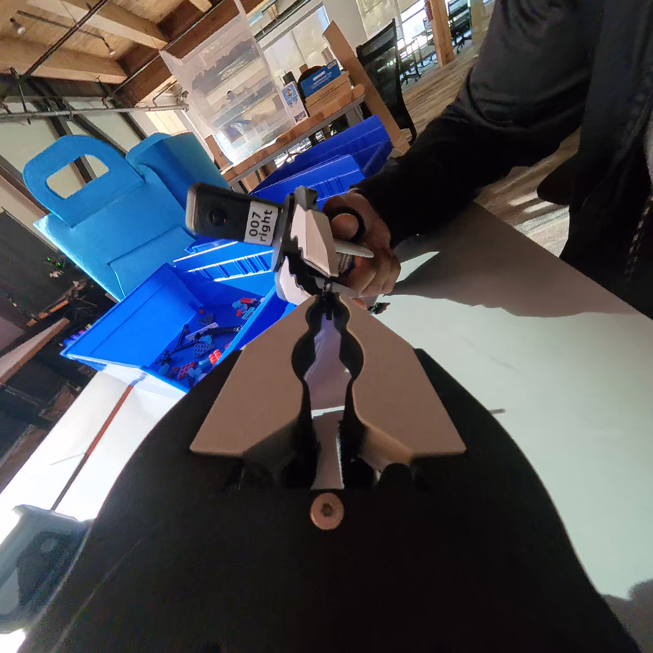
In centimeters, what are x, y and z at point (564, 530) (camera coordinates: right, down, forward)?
(4.5, 3.8, 5.1)

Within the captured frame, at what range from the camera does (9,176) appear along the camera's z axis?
12.024 feet

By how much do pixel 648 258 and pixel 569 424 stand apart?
0.188 metres

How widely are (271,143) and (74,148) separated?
1236 mm

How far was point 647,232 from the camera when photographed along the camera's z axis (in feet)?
0.744

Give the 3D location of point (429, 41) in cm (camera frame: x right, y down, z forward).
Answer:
(184.7, -513.7, 493.5)

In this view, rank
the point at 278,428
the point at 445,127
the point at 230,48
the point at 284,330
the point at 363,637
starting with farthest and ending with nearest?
1. the point at 230,48
2. the point at 445,127
3. the point at 284,330
4. the point at 278,428
5. the point at 363,637

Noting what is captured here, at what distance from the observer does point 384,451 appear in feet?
0.219

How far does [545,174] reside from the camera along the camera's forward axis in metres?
1.608

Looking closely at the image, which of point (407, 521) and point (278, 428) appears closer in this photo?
point (407, 521)

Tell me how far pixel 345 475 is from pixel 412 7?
24.684ft

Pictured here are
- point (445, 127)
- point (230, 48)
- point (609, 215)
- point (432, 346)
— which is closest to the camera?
point (432, 346)

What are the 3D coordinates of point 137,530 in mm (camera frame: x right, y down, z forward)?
(-35, 38, 51)

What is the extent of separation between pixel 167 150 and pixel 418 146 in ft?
1.434

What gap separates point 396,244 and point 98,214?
0.558 m

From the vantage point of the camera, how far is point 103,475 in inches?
12.69

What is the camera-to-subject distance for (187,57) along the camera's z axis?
130.2cm

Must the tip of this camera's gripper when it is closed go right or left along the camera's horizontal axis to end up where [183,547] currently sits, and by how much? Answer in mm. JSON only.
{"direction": "left", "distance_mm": 24}

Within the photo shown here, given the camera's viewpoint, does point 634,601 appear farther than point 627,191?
No

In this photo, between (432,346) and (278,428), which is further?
(432,346)

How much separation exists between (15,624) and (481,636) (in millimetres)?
381

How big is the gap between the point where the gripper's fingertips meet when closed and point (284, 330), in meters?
0.053

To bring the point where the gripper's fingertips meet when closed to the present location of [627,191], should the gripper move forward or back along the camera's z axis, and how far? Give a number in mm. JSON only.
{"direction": "forward", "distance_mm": 93}

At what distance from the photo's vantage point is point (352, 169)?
45.1 centimetres

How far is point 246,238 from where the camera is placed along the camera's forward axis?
0.274 m

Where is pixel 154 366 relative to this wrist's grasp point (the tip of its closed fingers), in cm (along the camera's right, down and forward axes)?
(-28.7, 8.3, 30.5)

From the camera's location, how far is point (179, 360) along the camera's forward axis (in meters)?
0.436
